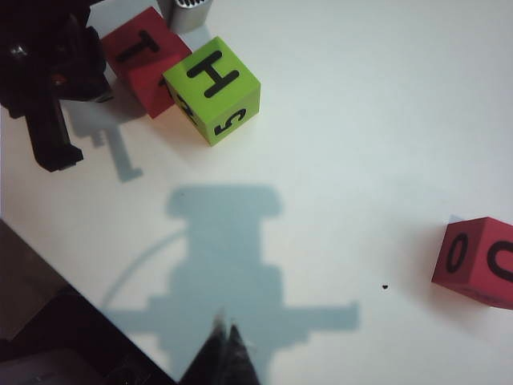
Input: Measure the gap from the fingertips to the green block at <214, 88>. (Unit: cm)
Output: 20.3
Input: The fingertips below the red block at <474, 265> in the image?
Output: yes
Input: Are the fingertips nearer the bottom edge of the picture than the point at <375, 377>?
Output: no
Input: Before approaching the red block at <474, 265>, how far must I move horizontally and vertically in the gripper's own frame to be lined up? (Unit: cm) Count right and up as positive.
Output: [14.9, -8.8]
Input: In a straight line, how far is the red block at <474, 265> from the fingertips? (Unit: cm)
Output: 21.3
